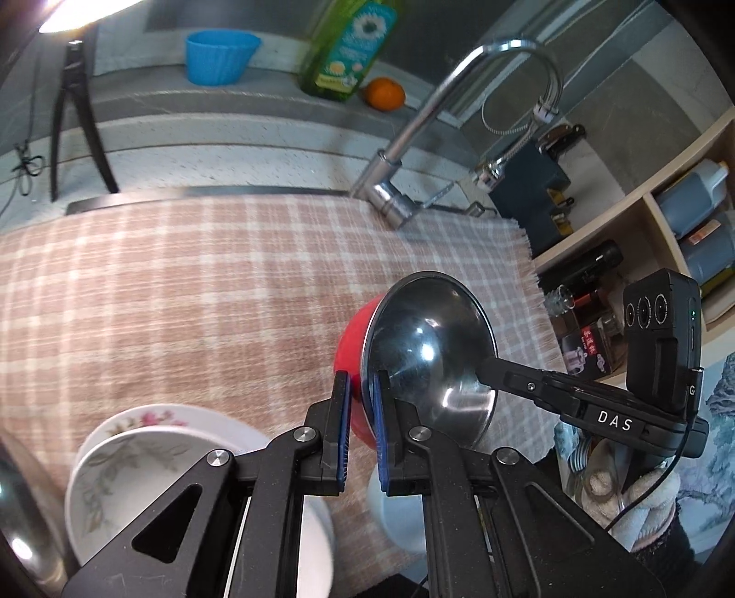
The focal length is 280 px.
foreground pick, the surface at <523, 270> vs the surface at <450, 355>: the surface at <450, 355>
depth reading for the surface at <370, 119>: 39.5 cm
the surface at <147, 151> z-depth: 26.4 cm
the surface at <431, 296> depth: 17.3 cm
